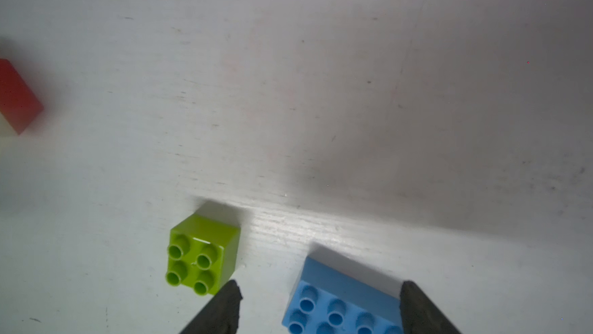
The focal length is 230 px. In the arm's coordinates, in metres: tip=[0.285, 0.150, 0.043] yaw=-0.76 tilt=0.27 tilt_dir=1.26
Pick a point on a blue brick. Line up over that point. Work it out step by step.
Blue brick: at (340, 313)
Going straight down, the gripper lands at: (323, 241)
Error right in the image ≈ 0.011 m
Error up in the image ≈ -0.025 m
Image right, in the arm's axes = (cos(yaw), sin(yaw)) = (cos(-0.76), sin(-0.76)) = (0.725, -0.689)
Image up, in the arm's axes = (-sin(yaw), cos(yaw)) = (0.689, 0.725)
Move = error right × image right + error up × image up = 0.011 × (0.725, -0.689) + (-0.025) × (0.689, 0.725) = (-0.009, -0.026) m
Goal = tip + move = (0.285, 0.150) + (-0.009, -0.026) = (0.276, 0.124) m
Length of the move = √((-0.009)² + (-0.026)²) = 0.028 m
Lined up before moving (within 0.02 m)? 0.028 ≥ 0.02, so no
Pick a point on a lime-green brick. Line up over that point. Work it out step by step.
Lime-green brick: at (203, 246)
Going straight down, the gripper lands at: (323, 241)
Error right in the image ≈ -0.064 m
Error up in the image ≈ 0.003 m
Image right, in the arm's axes = (cos(yaw), sin(yaw)) = (cos(-0.76), sin(-0.76)) = (0.725, -0.689)
Image up, in the arm's axes = (-sin(yaw), cos(yaw)) = (0.689, 0.725)
Move = error right × image right + error up × image up = -0.064 × (0.725, -0.689) + 0.003 × (0.689, 0.725) = (-0.044, 0.046) m
Goal = tip + move = (0.285, 0.150) + (-0.044, 0.046) = (0.241, 0.196) m
Length of the move = √((-0.044)² + 0.046²) = 0.064 m
Lined up before moving (within 0.02 m)? 0.064 ≥ 0.02, so no
